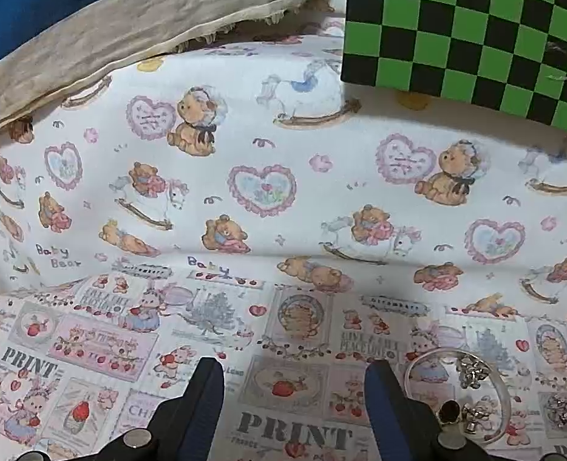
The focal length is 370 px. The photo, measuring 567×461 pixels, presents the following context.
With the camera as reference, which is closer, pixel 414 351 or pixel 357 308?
pixel 414 351

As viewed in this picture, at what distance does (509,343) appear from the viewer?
0.657ft

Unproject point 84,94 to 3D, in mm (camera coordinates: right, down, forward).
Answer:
(-113, -81, 183)

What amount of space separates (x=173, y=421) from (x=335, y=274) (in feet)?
0.543

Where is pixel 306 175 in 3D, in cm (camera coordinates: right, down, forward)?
(1.1, -2.8, 18.8)

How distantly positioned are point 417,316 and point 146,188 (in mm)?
186

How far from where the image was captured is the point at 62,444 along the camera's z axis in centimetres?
14.6

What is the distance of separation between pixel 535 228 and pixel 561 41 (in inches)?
4.32

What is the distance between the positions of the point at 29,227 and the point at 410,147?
273mm

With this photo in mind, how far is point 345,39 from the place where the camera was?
12.8 centimetres

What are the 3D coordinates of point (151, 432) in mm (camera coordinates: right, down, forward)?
(-32, 47, 75)

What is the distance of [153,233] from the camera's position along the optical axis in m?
0.235

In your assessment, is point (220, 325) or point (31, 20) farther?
point (220, 325)

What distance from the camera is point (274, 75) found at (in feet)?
0.546

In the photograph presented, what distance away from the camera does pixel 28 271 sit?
292 mm

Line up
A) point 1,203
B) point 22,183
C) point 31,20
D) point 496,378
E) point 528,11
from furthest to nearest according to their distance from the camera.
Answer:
point 1,203, point 22,183, point 496,378, point 31,20, point 528,11

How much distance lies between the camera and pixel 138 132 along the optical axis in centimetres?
19.1

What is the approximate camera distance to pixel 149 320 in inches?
8.59

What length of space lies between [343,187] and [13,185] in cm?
23.9

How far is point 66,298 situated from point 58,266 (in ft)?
0.175

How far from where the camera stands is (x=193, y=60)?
0.567ft

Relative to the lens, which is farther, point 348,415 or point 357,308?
point 357,308

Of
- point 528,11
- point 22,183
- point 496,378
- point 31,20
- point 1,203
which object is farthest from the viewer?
point 1,203
